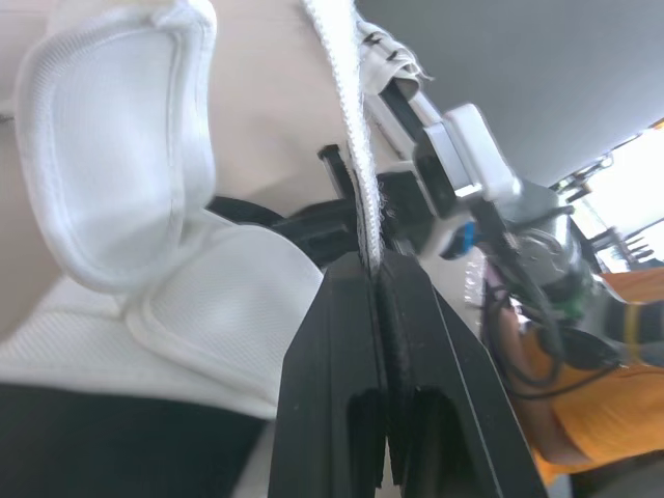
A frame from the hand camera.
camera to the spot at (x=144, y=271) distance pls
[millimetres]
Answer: 142 millimetres
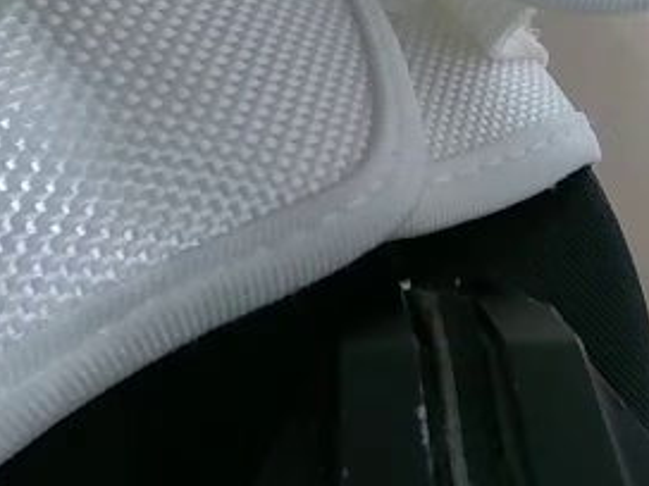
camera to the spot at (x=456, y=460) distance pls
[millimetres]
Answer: 63 millimetres
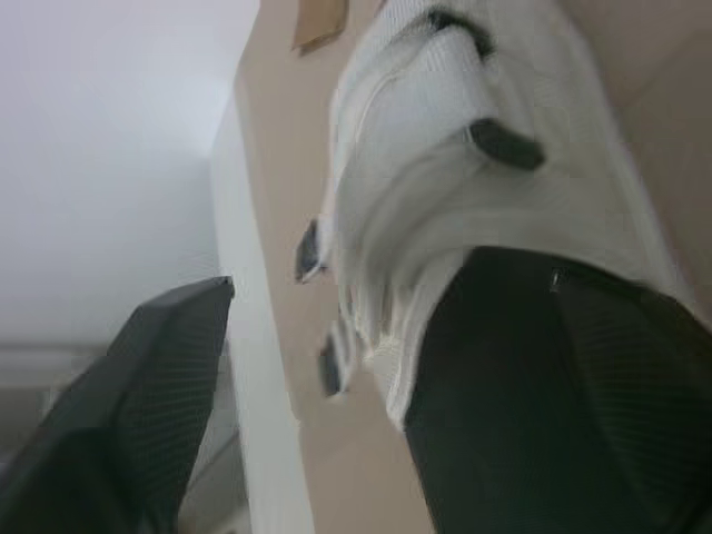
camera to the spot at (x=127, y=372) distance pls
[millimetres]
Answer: 60 millimetres
